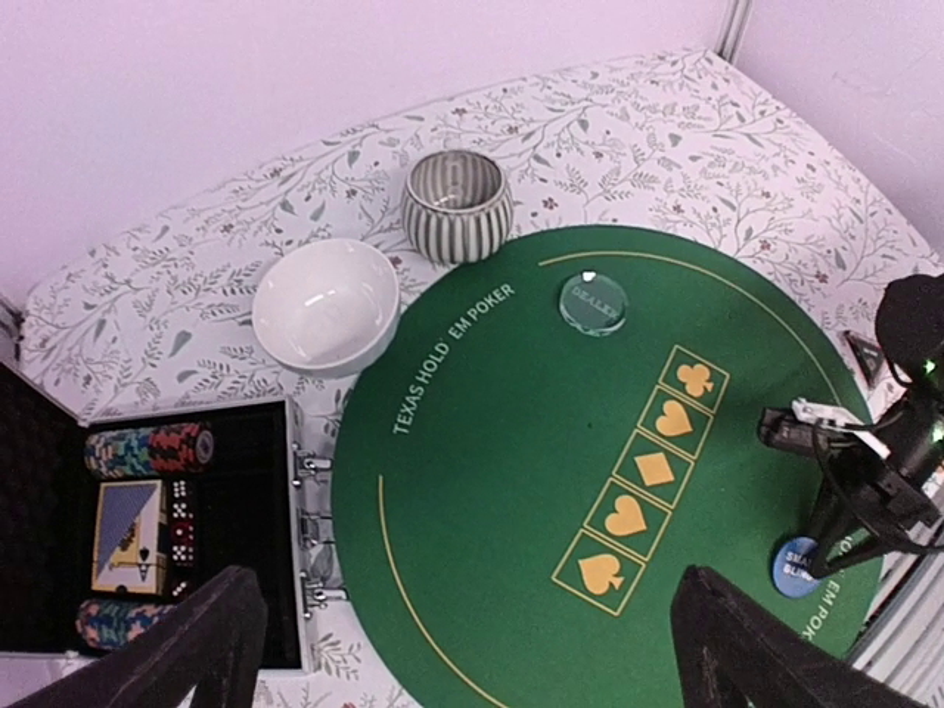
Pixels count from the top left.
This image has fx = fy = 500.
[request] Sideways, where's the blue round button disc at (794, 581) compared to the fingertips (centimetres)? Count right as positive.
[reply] 25
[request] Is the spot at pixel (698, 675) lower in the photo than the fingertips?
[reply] yes
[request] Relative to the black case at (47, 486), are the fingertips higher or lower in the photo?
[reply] lower
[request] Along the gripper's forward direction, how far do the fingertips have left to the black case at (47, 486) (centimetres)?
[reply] 16
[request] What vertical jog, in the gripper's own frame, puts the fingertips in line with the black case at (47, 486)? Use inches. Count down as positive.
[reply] 6
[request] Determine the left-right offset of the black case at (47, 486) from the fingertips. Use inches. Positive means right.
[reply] -13
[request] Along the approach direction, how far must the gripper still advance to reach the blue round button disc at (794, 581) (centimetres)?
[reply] 13
